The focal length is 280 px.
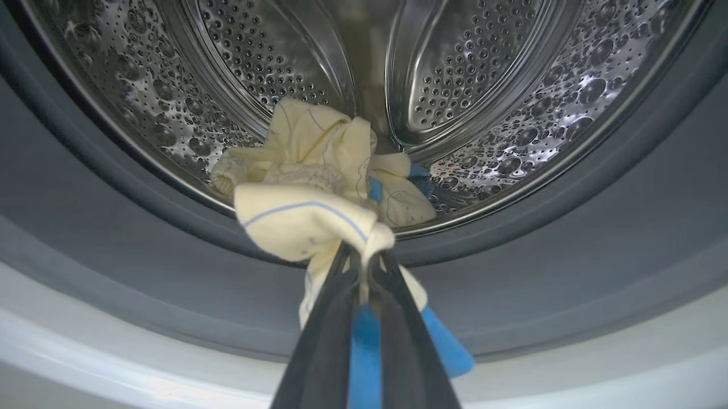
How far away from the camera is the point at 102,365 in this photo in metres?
0.17

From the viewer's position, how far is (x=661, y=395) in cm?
13.6

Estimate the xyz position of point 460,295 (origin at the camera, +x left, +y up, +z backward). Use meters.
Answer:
(-0.051, -0.051, -0.145)

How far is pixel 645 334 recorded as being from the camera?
12.8cm

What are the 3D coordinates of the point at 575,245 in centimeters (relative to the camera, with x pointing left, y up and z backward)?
(-9.6, -2.1, -12.3)

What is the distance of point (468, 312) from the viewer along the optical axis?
0.14 meters

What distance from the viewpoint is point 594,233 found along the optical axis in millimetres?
118

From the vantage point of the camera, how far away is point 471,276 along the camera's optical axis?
14.8 cm

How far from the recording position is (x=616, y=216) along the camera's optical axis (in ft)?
0.37

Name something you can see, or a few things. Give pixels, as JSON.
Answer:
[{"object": "gasket", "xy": [597, 256]}, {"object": "drum", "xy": [512, 142]}, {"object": "clothes", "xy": [307, 221]}]

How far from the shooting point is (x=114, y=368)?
0.576 ft
